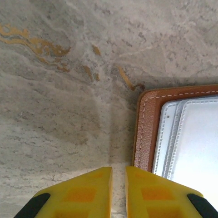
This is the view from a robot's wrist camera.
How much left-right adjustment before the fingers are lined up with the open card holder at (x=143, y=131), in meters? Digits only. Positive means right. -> +0.012
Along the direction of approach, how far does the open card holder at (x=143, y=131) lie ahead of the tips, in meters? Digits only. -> 0.005
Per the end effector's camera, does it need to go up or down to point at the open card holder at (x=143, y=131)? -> up
